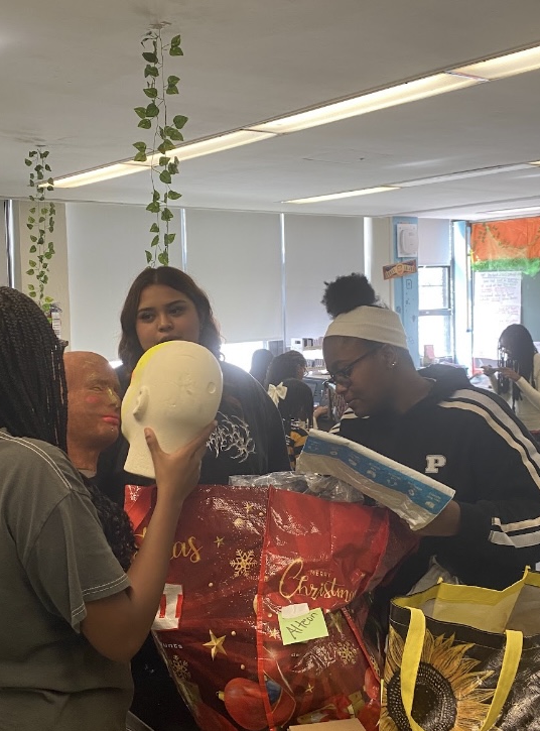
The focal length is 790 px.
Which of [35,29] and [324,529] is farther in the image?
[35,29]

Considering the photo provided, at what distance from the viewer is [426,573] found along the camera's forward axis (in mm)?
1547

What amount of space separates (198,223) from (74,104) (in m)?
4.26

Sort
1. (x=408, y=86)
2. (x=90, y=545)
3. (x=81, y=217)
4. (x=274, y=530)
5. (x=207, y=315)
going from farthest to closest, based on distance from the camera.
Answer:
(x=81, y=217) → (x=408, y=86) → (x=207, y=315) → (x=274, y=530) → (x=90, y=545)

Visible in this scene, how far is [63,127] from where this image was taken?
365 centimetres

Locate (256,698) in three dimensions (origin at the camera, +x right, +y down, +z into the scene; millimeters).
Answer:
(-21, 493, 1191)

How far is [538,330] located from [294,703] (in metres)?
8.76

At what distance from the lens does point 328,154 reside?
15.4ft

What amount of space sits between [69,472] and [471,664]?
59 cm

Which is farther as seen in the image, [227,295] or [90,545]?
[227,295]

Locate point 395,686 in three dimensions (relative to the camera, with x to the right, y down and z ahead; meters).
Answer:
(0.17, 0.43, 1.08)

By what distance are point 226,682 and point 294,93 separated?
2533 mm

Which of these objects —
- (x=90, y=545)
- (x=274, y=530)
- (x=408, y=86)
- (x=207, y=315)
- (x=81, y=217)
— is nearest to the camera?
(x=90, y=545)

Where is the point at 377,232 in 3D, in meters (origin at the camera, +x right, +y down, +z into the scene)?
(1.22, -1.52, 9.02)

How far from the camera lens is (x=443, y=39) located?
2571 millimetres

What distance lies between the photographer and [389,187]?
6.33m

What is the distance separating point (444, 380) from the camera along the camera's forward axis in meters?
1.80

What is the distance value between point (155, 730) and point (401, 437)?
0.77 m

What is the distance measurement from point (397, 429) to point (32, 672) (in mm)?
931

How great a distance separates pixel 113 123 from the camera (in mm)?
3597

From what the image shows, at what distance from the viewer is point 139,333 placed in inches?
78.8

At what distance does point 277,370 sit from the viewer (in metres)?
5.19

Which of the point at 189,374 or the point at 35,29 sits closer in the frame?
the point at 189,374
